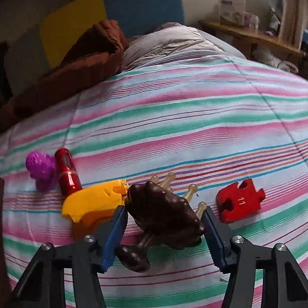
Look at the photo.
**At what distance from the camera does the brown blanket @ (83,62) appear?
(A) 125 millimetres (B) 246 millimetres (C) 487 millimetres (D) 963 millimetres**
B

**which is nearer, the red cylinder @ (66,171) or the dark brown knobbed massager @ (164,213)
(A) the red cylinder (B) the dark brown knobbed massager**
B

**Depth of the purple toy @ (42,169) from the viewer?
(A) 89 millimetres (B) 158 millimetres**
B

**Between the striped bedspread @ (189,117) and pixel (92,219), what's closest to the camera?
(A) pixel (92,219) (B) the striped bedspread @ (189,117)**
A

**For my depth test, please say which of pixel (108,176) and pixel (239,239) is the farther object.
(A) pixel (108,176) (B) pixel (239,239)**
A

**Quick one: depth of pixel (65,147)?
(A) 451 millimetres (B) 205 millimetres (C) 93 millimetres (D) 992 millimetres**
B

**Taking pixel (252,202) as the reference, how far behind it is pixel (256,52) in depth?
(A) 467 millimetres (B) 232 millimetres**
A

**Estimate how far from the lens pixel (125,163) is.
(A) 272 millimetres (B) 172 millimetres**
B

